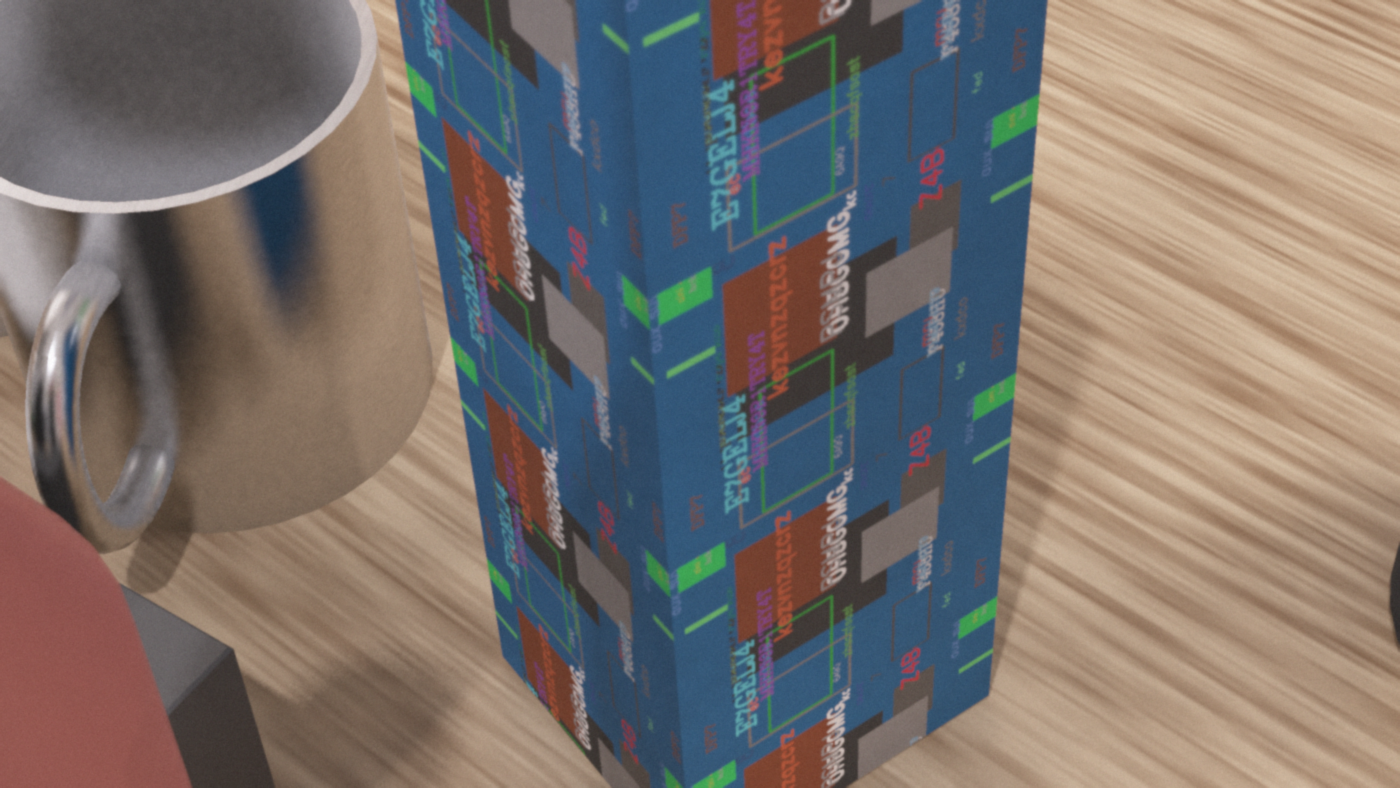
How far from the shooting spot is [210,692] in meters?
0.427

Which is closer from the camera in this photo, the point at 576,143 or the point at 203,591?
the point at 576,143

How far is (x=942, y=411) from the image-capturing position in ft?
1.325

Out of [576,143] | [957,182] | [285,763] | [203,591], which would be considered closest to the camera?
[576,143]

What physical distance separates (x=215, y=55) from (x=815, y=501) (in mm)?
206

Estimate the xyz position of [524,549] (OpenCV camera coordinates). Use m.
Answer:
(-0.033, 0.029, 0.443)

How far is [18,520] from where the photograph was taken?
0.252 m

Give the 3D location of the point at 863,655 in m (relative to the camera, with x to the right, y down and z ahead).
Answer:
(0.030, 0.048, 0.438)

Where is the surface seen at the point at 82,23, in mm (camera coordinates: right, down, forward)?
(-133, -80, 514)

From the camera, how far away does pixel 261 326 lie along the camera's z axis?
47.8 cm

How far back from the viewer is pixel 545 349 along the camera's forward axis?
38.4 centimetres

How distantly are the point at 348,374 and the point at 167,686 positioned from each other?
100mm

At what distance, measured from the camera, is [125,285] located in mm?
463

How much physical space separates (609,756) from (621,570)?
7.0 centimetres

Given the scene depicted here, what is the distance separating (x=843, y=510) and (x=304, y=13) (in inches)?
7.24

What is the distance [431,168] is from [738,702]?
0.357 feet

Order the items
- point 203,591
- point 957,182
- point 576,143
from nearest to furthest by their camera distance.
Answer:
point 576,143 < point 957,182 < point 203,591

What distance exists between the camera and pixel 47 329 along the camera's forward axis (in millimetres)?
446

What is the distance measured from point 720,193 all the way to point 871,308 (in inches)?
1.89

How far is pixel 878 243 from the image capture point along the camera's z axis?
36.4cm

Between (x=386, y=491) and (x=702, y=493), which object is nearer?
(x=702, y=493)

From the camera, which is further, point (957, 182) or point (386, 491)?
point (386, 491)

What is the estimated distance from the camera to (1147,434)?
0.526 metres
